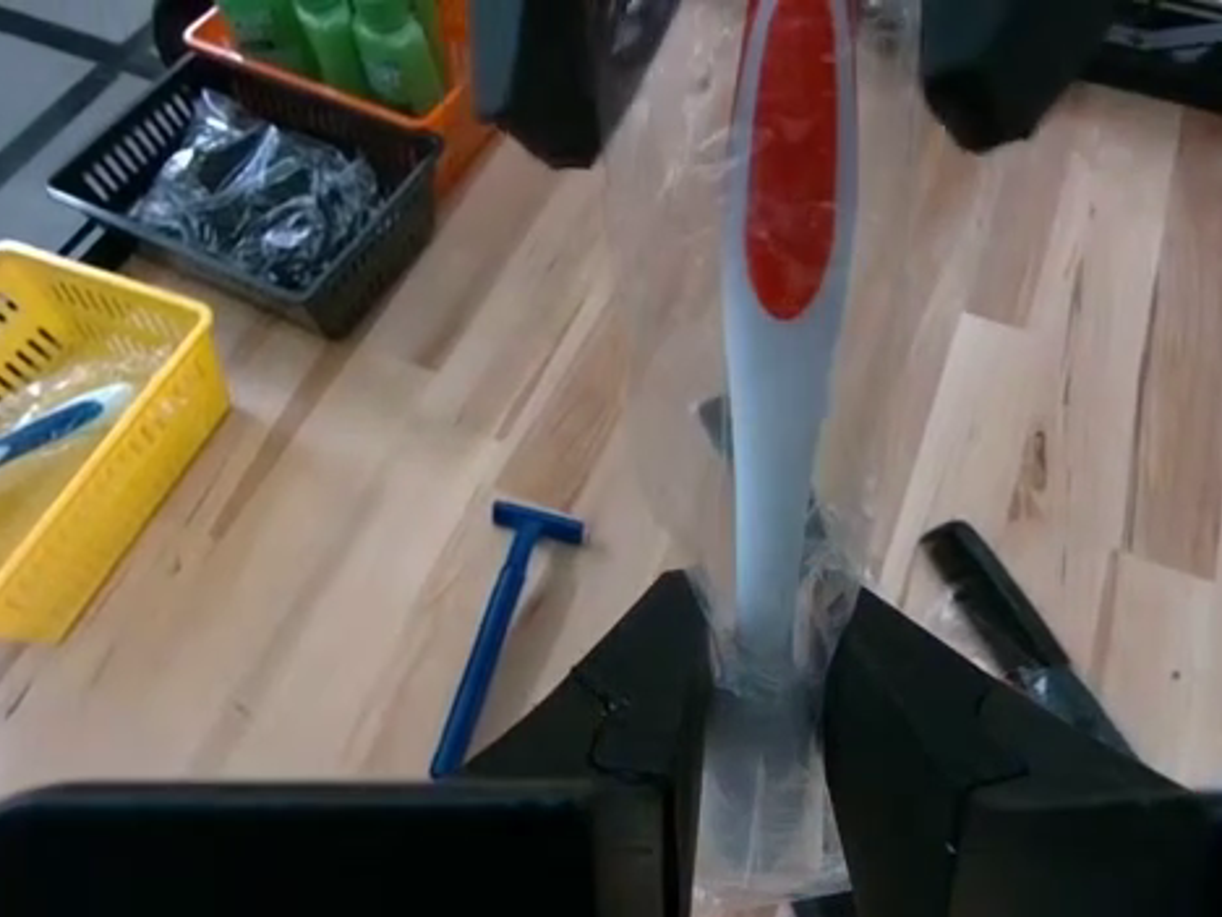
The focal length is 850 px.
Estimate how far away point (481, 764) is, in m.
0.062
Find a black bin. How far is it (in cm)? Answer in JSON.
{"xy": [108, 173], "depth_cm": 40.4}
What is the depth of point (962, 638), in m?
0.341
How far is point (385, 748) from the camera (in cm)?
32.0
